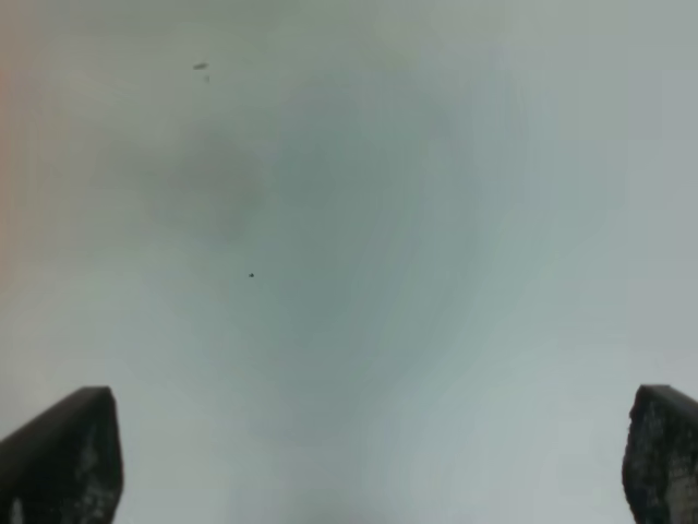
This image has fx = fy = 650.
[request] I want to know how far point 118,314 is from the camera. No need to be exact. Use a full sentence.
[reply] Point 118,314 is at a depth of 0.39 meters.
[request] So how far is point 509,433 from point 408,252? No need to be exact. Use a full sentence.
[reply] distance from point 509,433 to point 408,252 is roughly 0.12 meters
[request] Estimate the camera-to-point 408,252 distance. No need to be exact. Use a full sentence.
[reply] In this image, the depth of point 408,252 is roughly 0.39 meters.
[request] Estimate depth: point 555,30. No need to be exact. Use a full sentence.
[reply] The distance from the camera to point 555,30 is 0.40 meters.
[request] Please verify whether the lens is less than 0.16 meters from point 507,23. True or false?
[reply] false
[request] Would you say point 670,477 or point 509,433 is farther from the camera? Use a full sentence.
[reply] For point 670,477 versus point 509,433, the deeper object is point 509,433.
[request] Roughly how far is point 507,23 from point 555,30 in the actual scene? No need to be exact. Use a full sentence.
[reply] Going straight from point 507,23 to point 555,30 covers 0.03 meters.
